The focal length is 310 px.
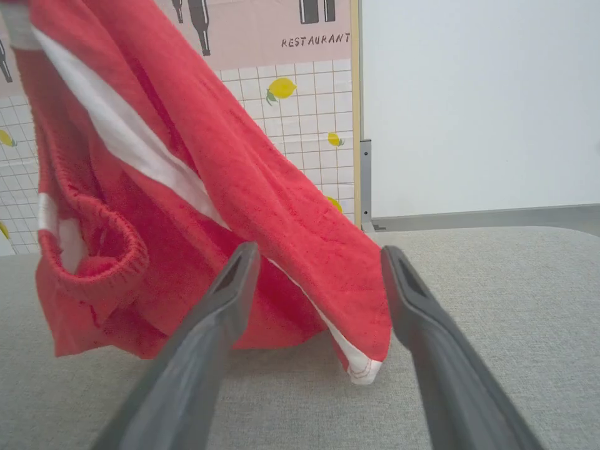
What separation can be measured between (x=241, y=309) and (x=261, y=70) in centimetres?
83.2

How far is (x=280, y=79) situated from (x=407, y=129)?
441 millimetres

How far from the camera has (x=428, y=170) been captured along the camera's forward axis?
1030mm

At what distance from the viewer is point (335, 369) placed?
0.23m

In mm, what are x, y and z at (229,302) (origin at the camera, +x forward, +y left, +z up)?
(81, 19, -21)

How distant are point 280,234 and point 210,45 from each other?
2.619ft

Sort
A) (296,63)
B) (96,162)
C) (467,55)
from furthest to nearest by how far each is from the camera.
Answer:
1. (467,55)
2. (296,63)
3. (96,162)

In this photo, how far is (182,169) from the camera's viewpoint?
0.16 metres

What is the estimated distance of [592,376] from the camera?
8.00 inches

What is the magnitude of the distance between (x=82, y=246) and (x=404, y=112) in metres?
0.99

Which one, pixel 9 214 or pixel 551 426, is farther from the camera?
pixel 9 214

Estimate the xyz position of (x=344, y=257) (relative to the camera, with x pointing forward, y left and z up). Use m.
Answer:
(0.198, -0.028, -0.021)

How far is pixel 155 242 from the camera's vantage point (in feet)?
0.57

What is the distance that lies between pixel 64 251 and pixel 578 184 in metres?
1.38

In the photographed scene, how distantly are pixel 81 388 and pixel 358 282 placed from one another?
23.4cm

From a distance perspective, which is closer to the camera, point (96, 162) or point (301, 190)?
point (96, 162)

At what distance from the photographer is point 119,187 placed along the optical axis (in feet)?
0.51

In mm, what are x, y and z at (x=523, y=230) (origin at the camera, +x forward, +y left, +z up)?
(418, -312, -8)

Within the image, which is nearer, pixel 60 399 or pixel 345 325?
pixel 345 325

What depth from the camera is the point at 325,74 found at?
0.79 meters

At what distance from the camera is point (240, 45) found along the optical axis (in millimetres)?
778

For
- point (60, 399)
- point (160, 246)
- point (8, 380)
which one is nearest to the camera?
point (160, 246)

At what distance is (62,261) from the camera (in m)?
0.14
